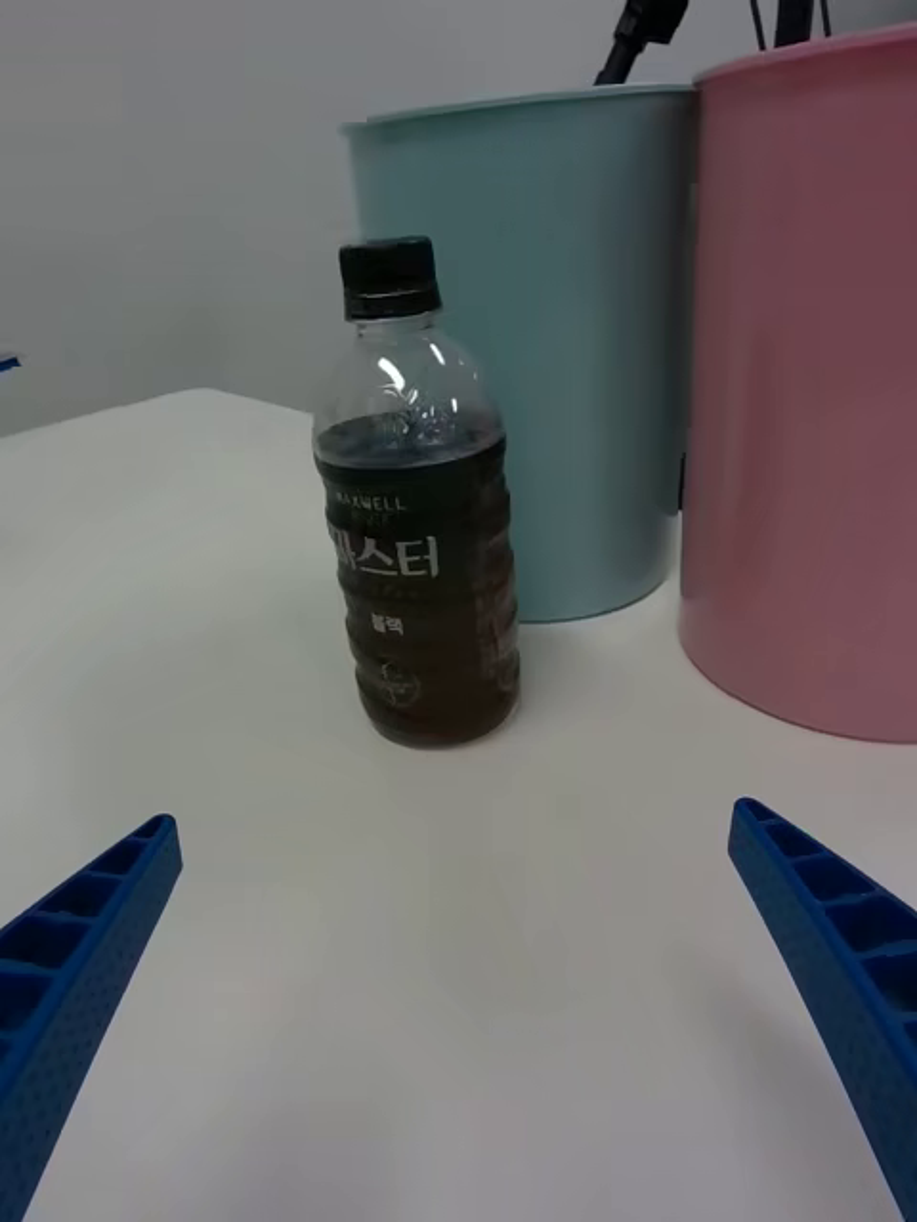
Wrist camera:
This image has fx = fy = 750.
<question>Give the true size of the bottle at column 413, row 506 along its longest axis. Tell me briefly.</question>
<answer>Measured end to end, the bottle at column 413, row 506 is approximately 18.2cm.</answer>
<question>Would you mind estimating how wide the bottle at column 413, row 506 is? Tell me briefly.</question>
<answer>From the image, the width of the bottle at column 413, row 506 is estimated at 6.4cm.</answer>
